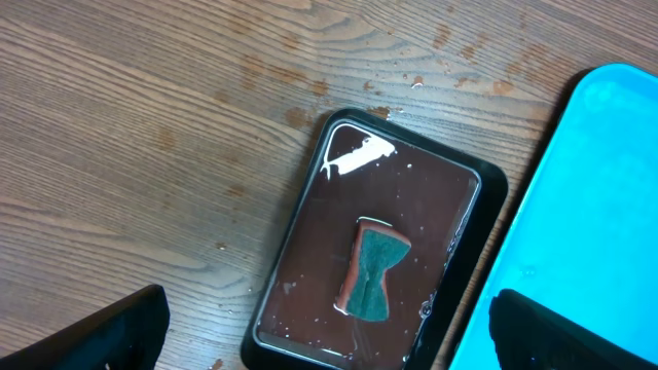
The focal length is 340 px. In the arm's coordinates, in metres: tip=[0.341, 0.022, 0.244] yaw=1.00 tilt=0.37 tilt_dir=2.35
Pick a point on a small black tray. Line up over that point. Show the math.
Small black tray: pixel (474, 234)
Spot straight below the gripper: (308, 195)
Error right in the image ≈ 0.170 m
Error up in the image ≈ -0.038 m
Image right, in the arm's axes = (cos(yaw), sin(yaw)) = (cos(1.00), sin(1.00)) = (0.540, 0.841)
Image up, in the arm's axes = (-sin(yaw), cos(yaw)) = (-0.841, 0.540)
Move = error right × image right + error up × image up = 0.170 × (0.540, 0.841) + (-0.038) × (-0.841, 0.540) = (0.124, 0.122) m
Goal = tip + move = (0.341, 0.022) + (0.124, 0.122) = (0.465, 0.144) m
Distance to move = √(0.124² + 0.122²) = 0.174 m
Lined up already (within 0.02 m)? 0.174 ≥ 0.02, so no
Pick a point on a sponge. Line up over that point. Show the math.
Sponge: pixel (382, 246)
Spot straight below the gripper: (308, 195)
Error right in the image ≈ 0.073 m
Error up in the image ≈ -0.047 m
Image right, in the arm's axes = (cos(yaw), sin(yaw)) = (cos(1.00), sin(1.00)) = (0.540, 0.841)
Image up, in the arm's axes = (-sin(yaw), cos(yaw)) = (-0.841, 0.540)
Move = error right × image right + error up × image up = 0.073 × (0.540, 0.841) + (-0.047) × (-0.841, 0.540) = (0.079, 0.036) m
Goal = tip + move = (0.341, 0.022) + (0.079, 0.036) = (0.420, 0.058) m
Distance to move = √(0.079² + 0.036²) = 0.087 m
Lined up already (within 0.02 m)? 0.087 ≥ 0.02, so no
